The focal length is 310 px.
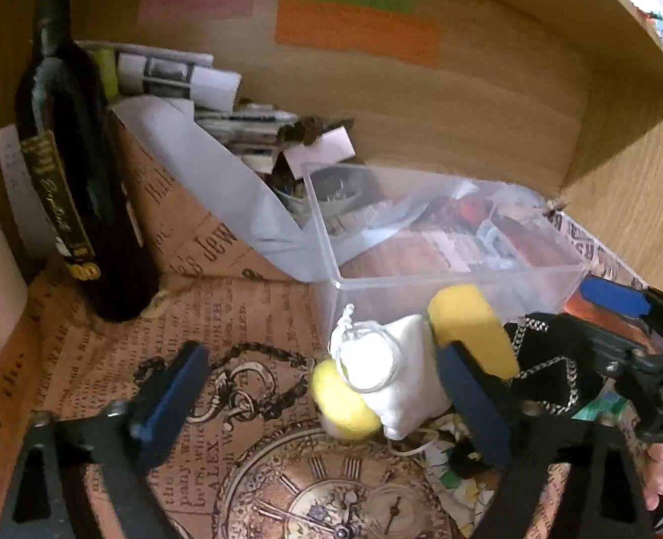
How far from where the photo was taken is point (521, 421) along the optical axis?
0.208ft

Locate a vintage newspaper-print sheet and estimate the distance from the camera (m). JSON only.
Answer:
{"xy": [205, 327], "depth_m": 0.212}

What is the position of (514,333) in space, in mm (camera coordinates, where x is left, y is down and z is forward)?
(-136, 48, 195)

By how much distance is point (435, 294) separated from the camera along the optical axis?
7.14 inches

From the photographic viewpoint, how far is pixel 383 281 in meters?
0.166

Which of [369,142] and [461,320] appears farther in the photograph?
[369,142]

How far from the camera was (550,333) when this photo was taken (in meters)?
0.187

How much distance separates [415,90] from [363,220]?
191 mm

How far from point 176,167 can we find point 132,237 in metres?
0.065

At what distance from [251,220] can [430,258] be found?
0.606 ft

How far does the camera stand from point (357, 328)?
15.6 cm

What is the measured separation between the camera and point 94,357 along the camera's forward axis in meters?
0.171

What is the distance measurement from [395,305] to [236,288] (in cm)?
12.7

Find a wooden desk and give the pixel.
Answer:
(648, 198)

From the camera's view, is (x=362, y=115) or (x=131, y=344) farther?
(x=362, y=115)

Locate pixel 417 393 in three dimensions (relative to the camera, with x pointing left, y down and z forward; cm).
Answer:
(-4.0, 5.8, 13.2)

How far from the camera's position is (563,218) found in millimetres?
443

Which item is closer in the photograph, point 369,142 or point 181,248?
point 181,248

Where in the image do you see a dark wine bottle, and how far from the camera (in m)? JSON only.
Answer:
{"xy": [75, 177], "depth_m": 0.138}

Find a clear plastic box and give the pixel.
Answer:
[450, 277]

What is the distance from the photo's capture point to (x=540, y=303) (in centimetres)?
23.6
